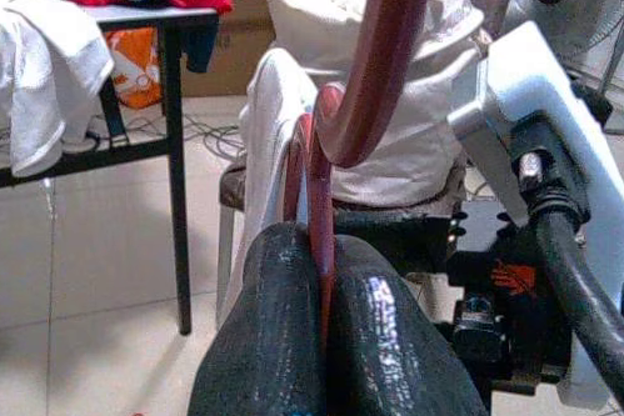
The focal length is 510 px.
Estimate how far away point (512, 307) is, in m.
0.141
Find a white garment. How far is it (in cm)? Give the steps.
Pixel: (36, 53)
Endpoints: (14, 0), (74, 144)
Apparent size = sqrt((74 - 14)^2 + (144 - 0)^2) = 156 px
Actual size ≈ 19.6 cm
Depth = focal length * actual size / apparent size = 510 * 19.6 / 156 = 64.1 cm
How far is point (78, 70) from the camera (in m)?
0.650
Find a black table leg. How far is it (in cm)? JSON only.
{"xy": [168, 36], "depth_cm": 76.5}
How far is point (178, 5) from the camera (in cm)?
75.3
